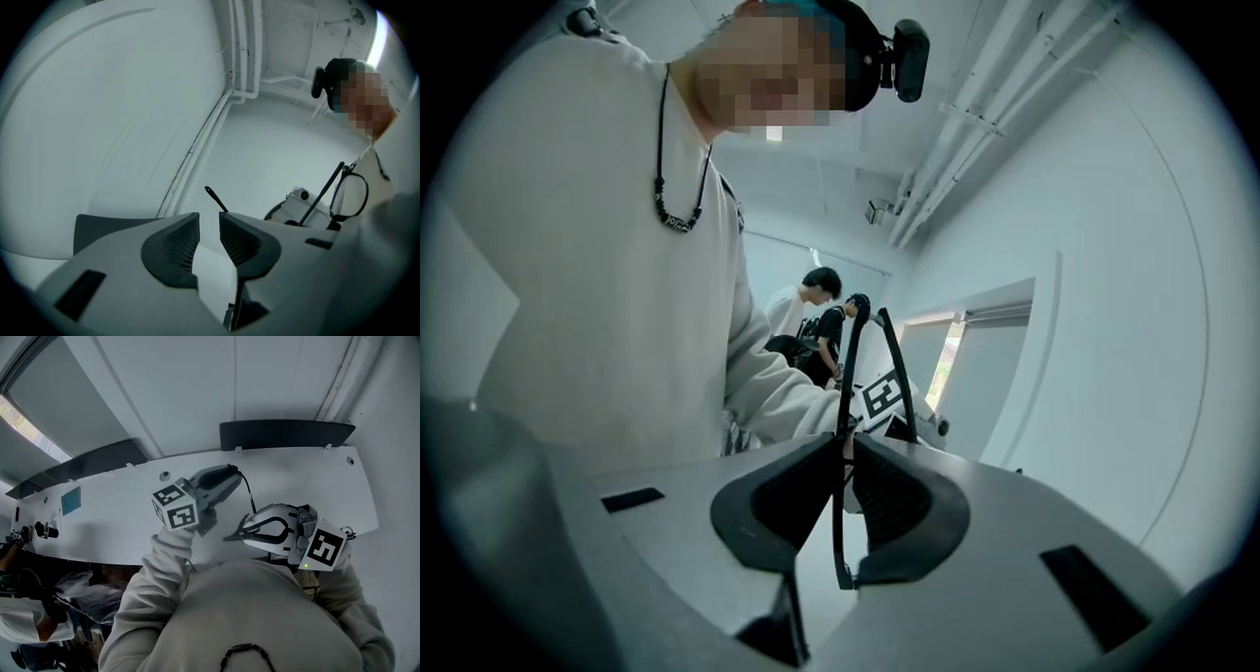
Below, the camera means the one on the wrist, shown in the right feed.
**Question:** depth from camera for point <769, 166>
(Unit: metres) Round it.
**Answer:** Around 2.16 m.

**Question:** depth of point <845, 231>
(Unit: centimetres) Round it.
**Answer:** The depth is 234 cm.

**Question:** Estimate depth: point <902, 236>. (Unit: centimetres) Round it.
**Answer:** About 219 cm from the camera.

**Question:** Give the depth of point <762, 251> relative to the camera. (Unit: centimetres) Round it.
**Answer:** Roughly 234 cm.

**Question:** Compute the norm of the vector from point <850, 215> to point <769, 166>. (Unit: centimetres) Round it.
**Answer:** About 139 cm, straight-line.

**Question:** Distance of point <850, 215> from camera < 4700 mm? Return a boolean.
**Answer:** True

